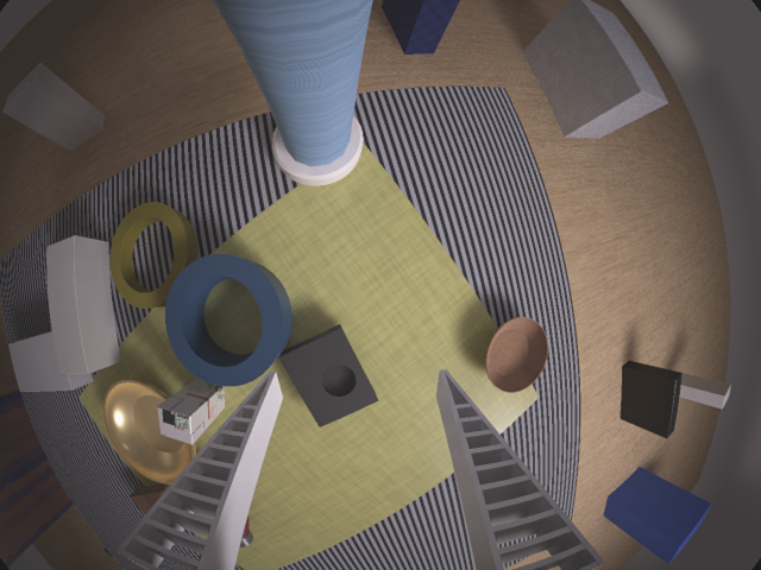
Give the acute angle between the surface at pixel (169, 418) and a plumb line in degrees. 89
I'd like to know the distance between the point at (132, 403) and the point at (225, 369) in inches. 6.8
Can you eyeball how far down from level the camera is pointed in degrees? 81
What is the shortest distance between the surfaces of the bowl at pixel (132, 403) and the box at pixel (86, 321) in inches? 0.8
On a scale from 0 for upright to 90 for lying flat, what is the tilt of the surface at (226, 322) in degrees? 90
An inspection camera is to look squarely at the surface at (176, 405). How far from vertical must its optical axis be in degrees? 89
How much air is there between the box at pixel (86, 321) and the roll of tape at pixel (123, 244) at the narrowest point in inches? 0.9
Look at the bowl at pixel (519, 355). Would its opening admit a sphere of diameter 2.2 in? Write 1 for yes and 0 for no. 1
